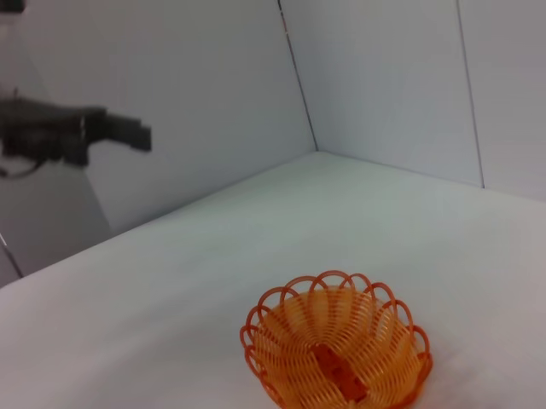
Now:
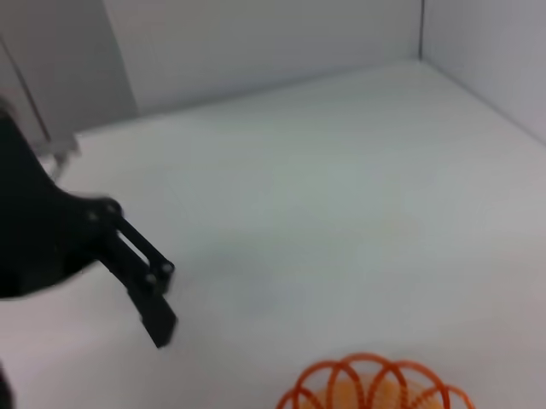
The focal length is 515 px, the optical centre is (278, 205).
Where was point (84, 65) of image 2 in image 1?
[58, 221]
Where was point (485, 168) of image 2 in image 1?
[371, 195]
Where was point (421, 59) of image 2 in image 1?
[318, 150]
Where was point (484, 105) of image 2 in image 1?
[365, 163]
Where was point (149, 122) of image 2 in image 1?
[123, 235]
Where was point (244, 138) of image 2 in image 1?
[199, 224]
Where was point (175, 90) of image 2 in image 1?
[139, 209]
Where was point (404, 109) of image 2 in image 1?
[312, 179]
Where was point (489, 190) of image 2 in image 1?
[375, 205]
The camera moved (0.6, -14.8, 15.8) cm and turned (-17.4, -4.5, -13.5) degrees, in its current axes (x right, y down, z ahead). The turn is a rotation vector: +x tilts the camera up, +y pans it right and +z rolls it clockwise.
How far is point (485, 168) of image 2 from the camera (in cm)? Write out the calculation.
Match in image 1: (371, 195)
Lens distortion: small
With the camera's turn undone = (371, 195) rotated by (17.4, 4.5, 13.5) degrees = (438, 62)
Shift in y = 62 - 168 = -106 px
Pixels from centre = 62 - 205 = -143 px
Depth = (focal length * move down - pixels from centre * move ahead) / shift = (515 * (-14.8) - (-143) * 15.8) / (-106) = (-7622 - (-2259.4)) / (-106) = -5362.6 / (-106) = 50.6 cm
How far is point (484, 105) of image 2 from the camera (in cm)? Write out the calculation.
Match in image 1: (365, 163)
Lens distortion: small
With the camera's turn undone = (365, 163) rotated by (17.4, 4.5, 13.5) degrees = (442, 25)
Shift in y = 25 - 105 = -80 px
Pixels from centre = 25 - 205 = -180 px
Depth = (focal length * move down - pixels from centre * move ahead) / shift = (515 * (-14.8) - (-180) * 15.8) / (-80) = (-7622 - (-2844)) / (-80) = -4778 / (-80) = 59.7 cm
